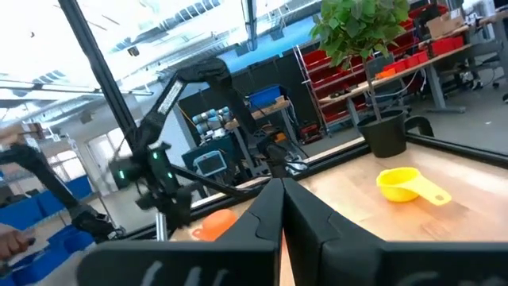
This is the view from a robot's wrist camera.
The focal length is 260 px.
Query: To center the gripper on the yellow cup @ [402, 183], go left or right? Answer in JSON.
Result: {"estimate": "right"}
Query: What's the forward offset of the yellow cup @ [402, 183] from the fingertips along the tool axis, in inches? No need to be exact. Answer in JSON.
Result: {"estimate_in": 11}
